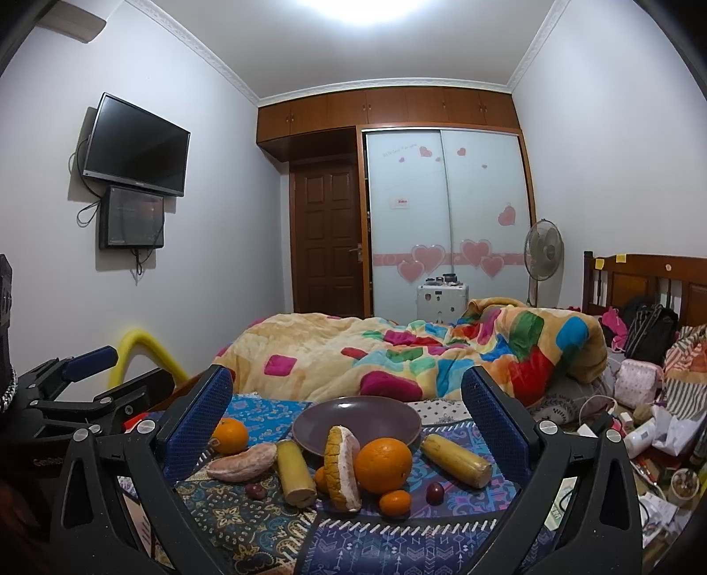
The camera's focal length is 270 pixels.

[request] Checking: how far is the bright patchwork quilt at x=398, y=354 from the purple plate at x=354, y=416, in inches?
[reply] 19.3 inches
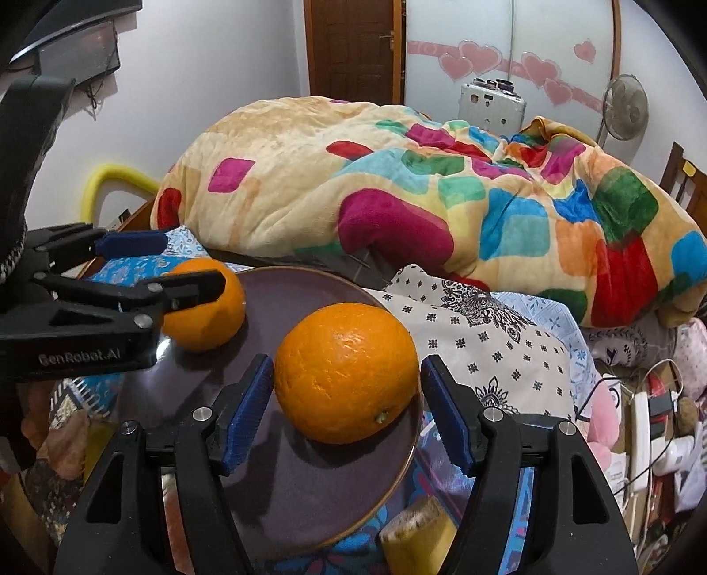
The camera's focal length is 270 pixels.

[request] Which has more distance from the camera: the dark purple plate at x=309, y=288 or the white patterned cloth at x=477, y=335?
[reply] the dark purple plate
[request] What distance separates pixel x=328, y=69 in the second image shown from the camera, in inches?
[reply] 74.5 inches
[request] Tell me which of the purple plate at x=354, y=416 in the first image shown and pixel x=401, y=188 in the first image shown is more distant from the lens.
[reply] pixel x=401, y=188 in the first image shown
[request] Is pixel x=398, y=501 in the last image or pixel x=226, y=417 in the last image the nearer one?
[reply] pixel x=226, y=417 in the last image
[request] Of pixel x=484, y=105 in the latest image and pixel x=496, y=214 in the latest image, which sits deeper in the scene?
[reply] pixel x=484, y=105 in the latest image
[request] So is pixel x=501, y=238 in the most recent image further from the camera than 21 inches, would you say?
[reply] no
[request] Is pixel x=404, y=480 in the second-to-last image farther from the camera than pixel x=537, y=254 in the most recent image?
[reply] no
